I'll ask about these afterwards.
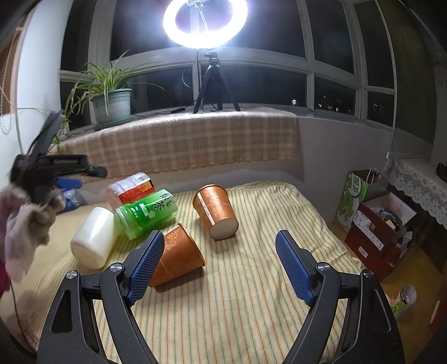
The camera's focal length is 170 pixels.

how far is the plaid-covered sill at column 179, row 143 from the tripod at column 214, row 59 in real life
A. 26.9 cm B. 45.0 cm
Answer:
A. 26.9 cm
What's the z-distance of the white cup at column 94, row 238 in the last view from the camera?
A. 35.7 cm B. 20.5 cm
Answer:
B. 20.5 cm
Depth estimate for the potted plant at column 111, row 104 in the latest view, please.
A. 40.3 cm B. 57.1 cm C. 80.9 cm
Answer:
A. 40.3 cm
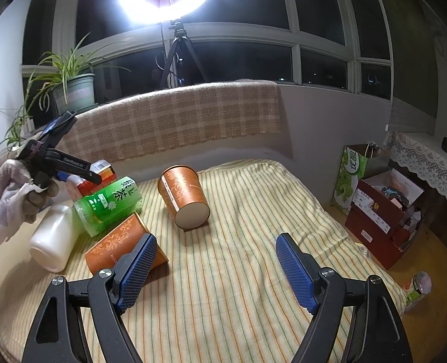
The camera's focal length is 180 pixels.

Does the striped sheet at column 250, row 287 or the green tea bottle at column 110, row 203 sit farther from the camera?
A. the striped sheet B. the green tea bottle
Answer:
B. the green tea bottle
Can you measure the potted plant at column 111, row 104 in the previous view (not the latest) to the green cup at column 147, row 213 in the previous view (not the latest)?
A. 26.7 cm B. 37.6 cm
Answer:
B. 37.6 cm
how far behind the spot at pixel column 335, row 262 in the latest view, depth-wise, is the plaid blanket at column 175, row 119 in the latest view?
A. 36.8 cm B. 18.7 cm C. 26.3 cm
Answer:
B. 18.7 cm
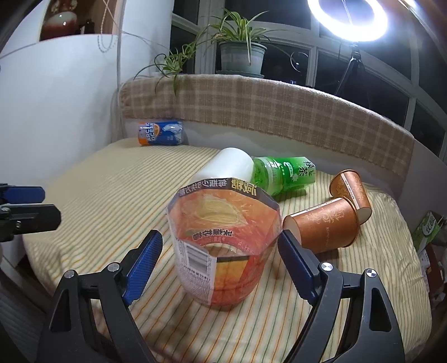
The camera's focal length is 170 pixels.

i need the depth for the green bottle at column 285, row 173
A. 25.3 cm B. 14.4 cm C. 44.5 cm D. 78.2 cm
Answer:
A. 25.3 cm
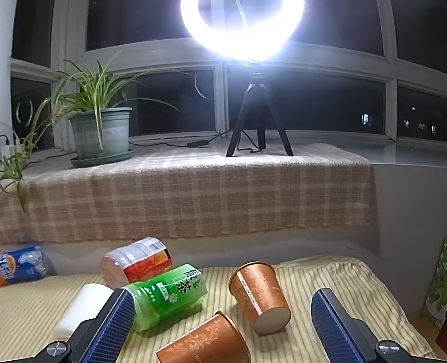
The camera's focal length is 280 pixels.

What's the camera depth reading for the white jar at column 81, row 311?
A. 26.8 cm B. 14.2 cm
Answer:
A. 26.8 cm
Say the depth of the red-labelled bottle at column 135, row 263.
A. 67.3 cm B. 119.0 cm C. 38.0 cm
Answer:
C. 38.0 cm
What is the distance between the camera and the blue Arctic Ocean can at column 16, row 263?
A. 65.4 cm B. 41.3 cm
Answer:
B. 41.3 cm
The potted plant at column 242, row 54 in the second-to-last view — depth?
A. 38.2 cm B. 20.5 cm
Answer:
A. 38.2 cm
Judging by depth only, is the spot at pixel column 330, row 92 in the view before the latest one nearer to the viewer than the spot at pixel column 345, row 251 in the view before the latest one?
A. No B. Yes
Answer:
A. No
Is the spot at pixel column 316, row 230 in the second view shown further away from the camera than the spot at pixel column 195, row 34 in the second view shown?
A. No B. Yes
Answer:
A. No
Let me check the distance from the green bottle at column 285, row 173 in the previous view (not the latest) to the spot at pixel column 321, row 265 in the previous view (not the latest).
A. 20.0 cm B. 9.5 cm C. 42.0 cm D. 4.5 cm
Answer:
A. 20.0 cm
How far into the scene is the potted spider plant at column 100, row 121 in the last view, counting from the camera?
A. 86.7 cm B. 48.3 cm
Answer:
B. 48.3 cm
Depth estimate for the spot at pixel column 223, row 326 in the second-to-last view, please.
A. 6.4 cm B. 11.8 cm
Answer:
B. 11.8 cm
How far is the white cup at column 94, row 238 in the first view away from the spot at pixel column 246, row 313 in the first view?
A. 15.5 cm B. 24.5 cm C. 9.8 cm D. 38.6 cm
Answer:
B. 24.5 cm
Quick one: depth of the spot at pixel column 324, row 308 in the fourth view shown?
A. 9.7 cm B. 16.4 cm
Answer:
A. 9.7 cm
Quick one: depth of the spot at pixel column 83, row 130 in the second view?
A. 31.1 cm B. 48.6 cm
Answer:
A. 31.1 cm
